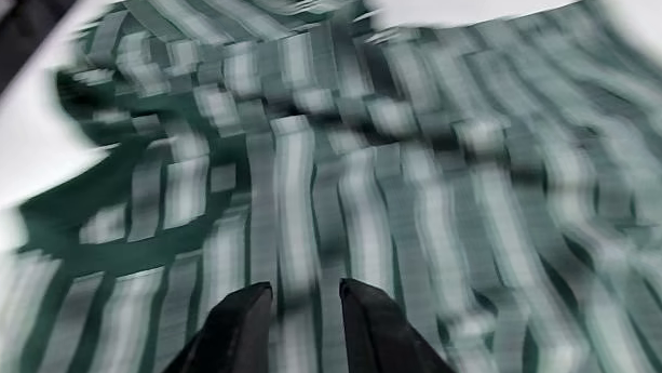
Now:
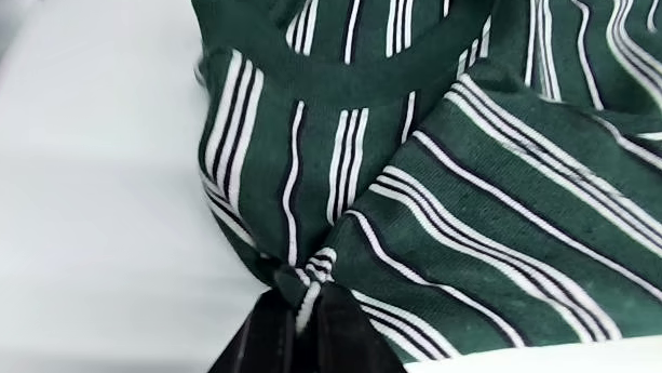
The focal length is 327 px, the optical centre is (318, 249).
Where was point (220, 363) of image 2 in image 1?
on the gripper
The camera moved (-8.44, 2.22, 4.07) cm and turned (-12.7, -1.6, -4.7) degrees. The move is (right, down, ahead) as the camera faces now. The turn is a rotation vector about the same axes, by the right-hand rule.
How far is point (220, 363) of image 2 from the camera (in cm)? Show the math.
Match in image 1: it moves with the camera, so can't triangulate
Estimated depth ~ 6.5 cm
